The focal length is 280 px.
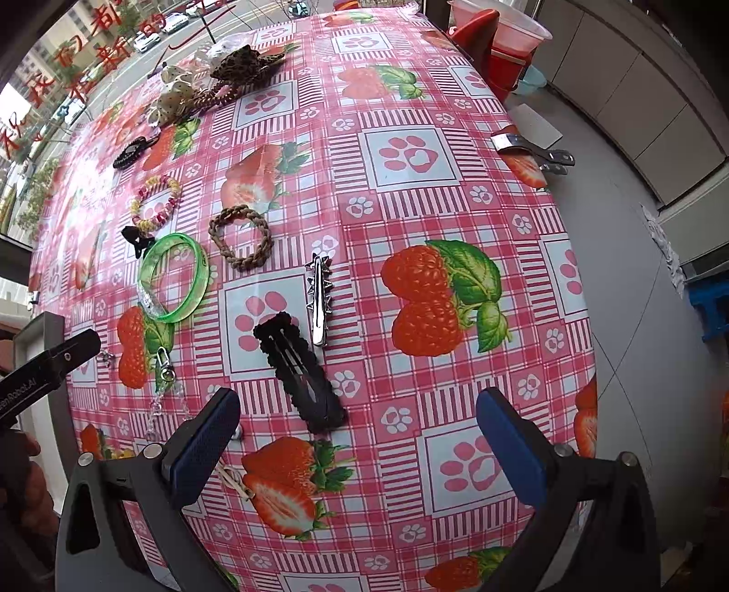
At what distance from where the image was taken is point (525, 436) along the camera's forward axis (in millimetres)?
70

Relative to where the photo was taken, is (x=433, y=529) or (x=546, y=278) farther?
(x=546, y=278)

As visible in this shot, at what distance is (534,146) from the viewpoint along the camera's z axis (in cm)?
20.1

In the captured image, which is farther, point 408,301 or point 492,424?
point 408,301

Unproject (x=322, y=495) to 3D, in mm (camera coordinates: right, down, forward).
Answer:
(-24, 129, 164)

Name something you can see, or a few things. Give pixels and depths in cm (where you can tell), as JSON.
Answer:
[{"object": "window", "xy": [59, 82]}, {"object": "black clip", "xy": [299, 371], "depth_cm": 17.7}, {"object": "silver clip", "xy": [319, 303], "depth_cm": 18.0}]

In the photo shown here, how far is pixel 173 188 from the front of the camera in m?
0.212

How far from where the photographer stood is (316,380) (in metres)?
0.175

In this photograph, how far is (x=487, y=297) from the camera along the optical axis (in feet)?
0.591

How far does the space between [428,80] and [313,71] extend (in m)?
0.134

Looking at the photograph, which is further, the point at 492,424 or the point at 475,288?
the point at 475,288

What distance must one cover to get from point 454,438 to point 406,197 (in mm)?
176

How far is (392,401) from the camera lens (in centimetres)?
17.2

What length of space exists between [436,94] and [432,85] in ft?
0.059

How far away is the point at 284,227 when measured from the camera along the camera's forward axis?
201 millimetres

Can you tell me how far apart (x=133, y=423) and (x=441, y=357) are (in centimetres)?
27.2

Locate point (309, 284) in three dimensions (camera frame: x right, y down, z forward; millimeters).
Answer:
(-33, -18, 192)

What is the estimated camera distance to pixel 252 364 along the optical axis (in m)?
0.183
